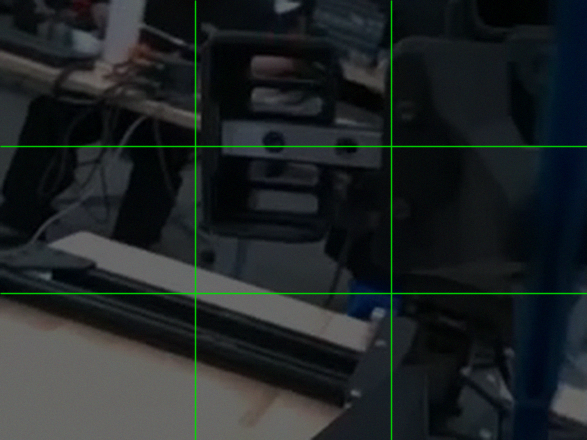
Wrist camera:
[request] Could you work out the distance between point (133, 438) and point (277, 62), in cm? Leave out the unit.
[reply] 36.3
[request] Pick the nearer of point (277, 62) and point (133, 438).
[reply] point (277, 62)
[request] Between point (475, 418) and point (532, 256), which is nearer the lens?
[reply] point (532, 256)
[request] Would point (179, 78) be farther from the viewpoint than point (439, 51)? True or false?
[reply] True.
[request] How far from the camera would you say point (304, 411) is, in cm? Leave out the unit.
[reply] 58.2
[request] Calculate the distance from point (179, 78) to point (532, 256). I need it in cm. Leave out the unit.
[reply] 212.3
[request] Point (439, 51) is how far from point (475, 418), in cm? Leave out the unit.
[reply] 45.5
